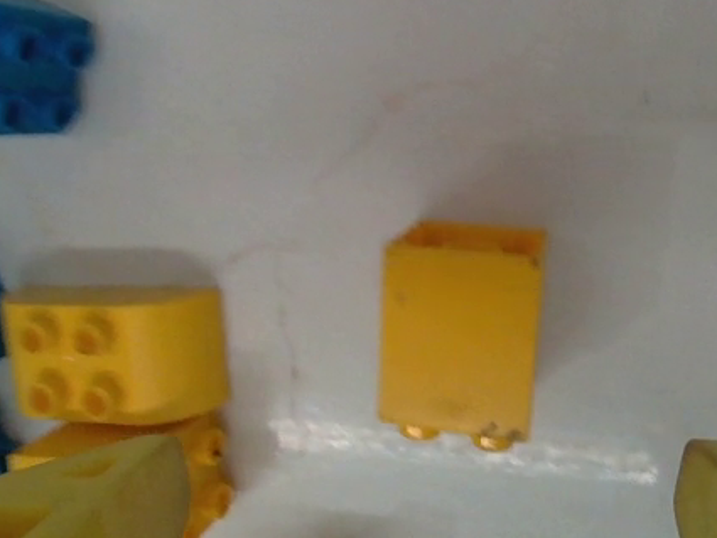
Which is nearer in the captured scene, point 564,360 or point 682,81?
point 682,81

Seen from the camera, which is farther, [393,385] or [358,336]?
[358,336]

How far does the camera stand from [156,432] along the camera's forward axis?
178 mm

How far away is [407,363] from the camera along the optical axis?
135 millimetres

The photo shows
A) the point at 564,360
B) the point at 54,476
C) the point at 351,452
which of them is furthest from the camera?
the point at 351,452

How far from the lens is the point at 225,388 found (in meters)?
0.185

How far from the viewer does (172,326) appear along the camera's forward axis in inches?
6.75

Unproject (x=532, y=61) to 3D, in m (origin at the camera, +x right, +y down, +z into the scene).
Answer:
(0.039, -0.047, 0.144)

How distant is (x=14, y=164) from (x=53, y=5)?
4.6cm

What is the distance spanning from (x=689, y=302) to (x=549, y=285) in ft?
0.104

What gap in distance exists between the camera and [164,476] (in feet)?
0.301

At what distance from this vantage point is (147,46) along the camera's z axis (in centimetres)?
17.2

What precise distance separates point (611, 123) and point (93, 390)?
140mm

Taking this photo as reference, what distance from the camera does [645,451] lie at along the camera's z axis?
15.5 centimetres

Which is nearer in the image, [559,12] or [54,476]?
[54,476]

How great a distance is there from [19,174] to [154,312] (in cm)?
6.3

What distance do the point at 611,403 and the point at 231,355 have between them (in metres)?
0.099

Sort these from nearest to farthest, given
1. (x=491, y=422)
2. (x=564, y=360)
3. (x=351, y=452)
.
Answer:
1. (x=491, y=422)
2. (x=564, y=360)
3. (x=351, y=452)

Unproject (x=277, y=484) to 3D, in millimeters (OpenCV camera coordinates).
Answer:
(-22, 59, 189)

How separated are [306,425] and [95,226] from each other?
0.261 ft

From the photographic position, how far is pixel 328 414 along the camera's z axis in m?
0.179

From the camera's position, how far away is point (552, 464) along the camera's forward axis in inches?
6.41

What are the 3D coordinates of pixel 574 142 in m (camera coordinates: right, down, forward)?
(0.049, -0.029, 0.145)
